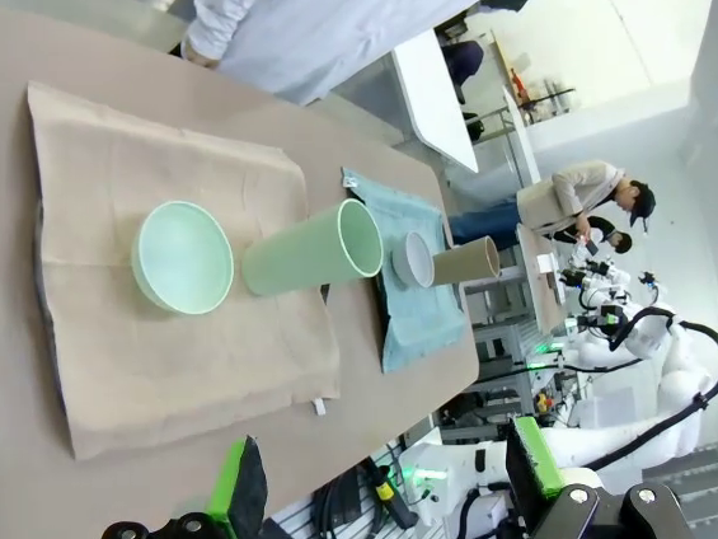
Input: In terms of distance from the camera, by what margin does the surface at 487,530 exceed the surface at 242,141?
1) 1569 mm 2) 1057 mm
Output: 1) 1569 mm
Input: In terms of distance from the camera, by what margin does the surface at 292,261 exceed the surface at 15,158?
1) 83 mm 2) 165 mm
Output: 2) 165 mm
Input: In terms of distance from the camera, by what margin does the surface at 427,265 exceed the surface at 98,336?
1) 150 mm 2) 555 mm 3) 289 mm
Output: 2) 555 mm
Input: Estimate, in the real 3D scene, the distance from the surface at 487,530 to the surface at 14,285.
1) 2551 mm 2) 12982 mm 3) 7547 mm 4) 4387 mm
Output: 1) 2551 mm
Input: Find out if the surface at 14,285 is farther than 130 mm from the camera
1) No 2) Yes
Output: 2) Yes
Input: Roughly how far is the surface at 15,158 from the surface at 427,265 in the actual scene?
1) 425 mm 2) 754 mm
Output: 2) 754 mm
